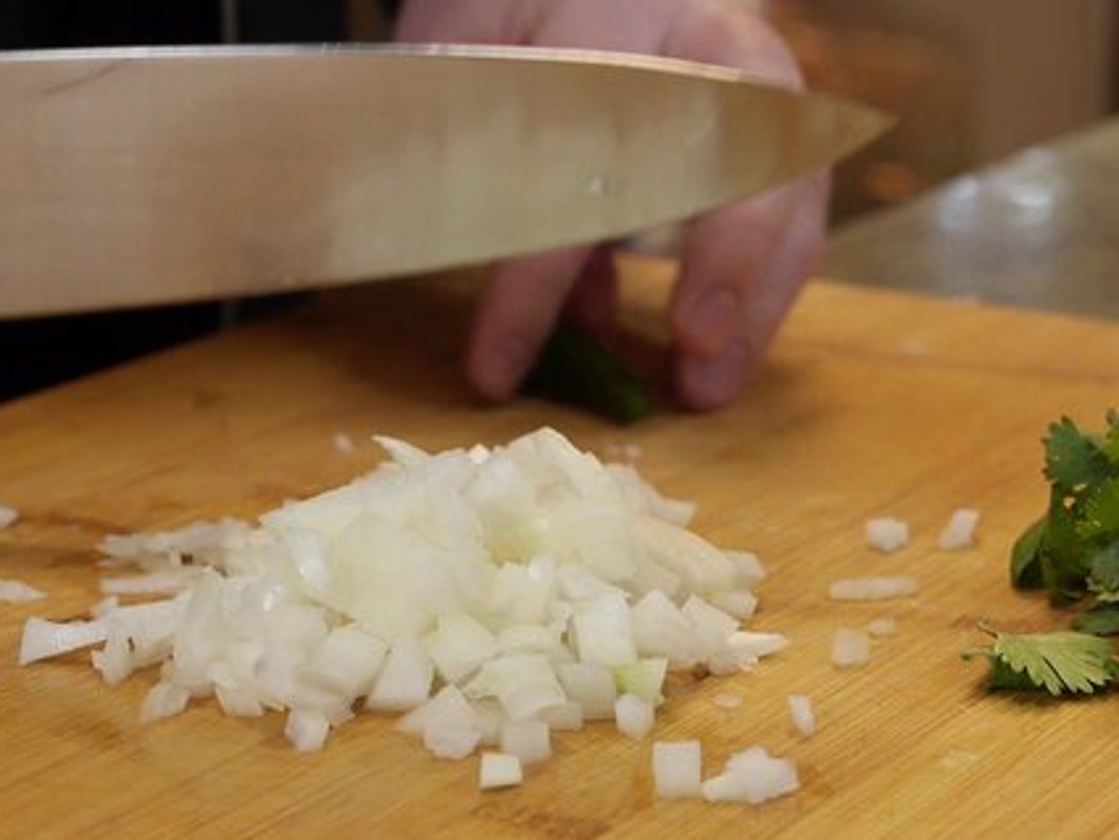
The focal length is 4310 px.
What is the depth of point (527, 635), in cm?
71.6
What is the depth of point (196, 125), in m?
0.827
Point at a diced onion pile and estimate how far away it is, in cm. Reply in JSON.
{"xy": [433, 604], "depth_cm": 72.1}
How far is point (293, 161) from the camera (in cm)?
83.8
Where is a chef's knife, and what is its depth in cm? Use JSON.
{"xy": [230, 172], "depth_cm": 83.4}
